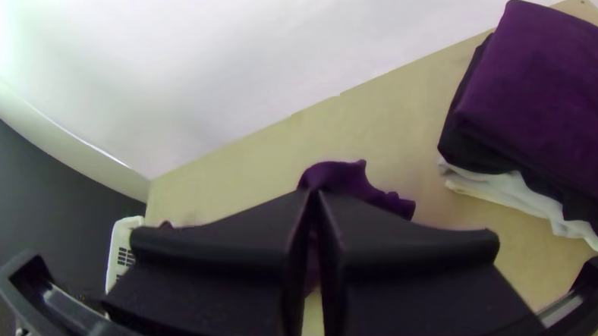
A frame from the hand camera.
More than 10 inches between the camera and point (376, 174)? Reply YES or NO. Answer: YES
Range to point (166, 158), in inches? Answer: approximately 36.4 inches
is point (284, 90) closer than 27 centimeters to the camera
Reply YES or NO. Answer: NO
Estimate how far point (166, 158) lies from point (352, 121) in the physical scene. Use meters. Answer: approximately 0.804 meters
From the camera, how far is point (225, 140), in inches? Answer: approximately 31.4 inches
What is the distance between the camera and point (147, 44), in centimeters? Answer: approximately 45.3 centimeters
